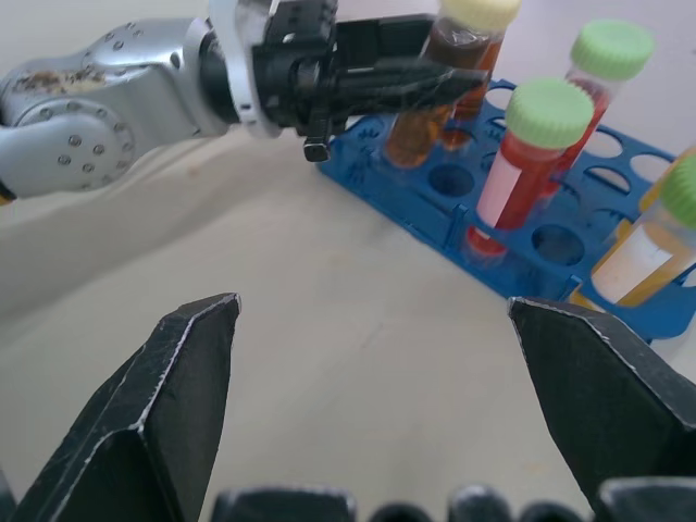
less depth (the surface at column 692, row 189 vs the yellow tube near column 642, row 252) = the surface at column 692, row 189
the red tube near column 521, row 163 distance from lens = 19.9cm
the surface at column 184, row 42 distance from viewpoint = 20.7cm
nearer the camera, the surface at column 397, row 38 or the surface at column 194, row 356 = the surface at column 194, row 356
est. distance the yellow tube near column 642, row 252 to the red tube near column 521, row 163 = 6.6cm
